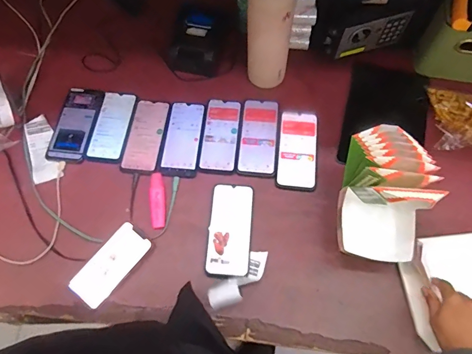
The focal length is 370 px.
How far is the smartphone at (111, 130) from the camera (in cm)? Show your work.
Edge pixels: (120, 93), (101, 160)
Actual span across the line of sight ≈ 14.6 cm
Span in pixels = sqrt((120 - 101)^2 + (160 - 93)^2) = 70 px
Depth = focal length * actual span / span in pixels = 370 * 14.6 / 70 = 77.2 cm
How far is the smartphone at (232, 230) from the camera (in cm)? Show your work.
Edge pixels: (233, 185), (225, 276)
Actual span across the line of sight ≈ 16.8 cm
Span in pixels = sqrt((233 - 225)^2 + (276 - 185)^2) = 91 px
Depth = focal length * actual span / span in pixels = 370 * 16.8 / 91 = 68.3 cm
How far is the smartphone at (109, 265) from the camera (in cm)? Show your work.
Edge pixels: (138, 234), (79, 298)
Actual span across the line of sight ≈ 15.7 cm
Span in pixels = sqrt((138 - 79)^2 + (298 - 234)^2) = 87 px
Depth = focal length * actual span / span in pixels = 370 * 15.7 / 87 = 66.8 cm
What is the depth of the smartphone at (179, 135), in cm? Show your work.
Edge pixels: (189, 103), (178, 176)
Actual span across the line of sight ≈ 15.2 cm
Span in pixels = sqrt((189 - 178)^2 + (176 - 103)^2) = 74 px
Depth = focal length * actual span / span in pixels = 370 * 15.2 / 74 = 76.0 cm
